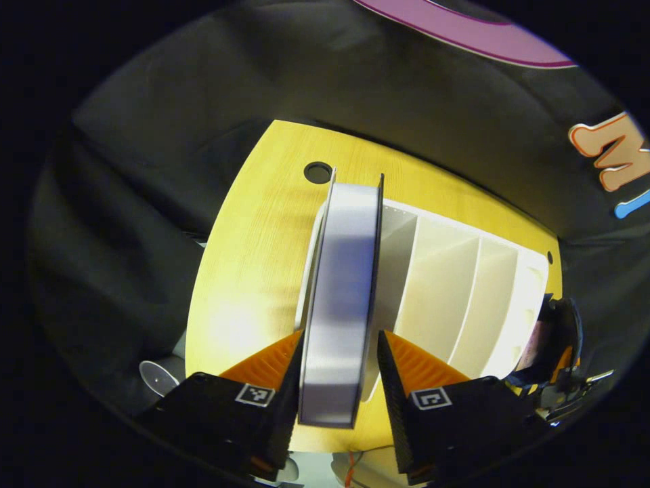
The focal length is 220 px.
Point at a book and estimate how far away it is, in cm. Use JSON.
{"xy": [342, 285], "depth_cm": 12.7}
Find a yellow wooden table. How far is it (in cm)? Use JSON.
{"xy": [253, 257], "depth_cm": 29.8}
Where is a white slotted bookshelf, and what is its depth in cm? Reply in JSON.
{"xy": [457, 291], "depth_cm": 21.5}
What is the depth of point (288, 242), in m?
0.319
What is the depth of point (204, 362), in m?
0.228
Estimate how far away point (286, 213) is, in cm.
33.0
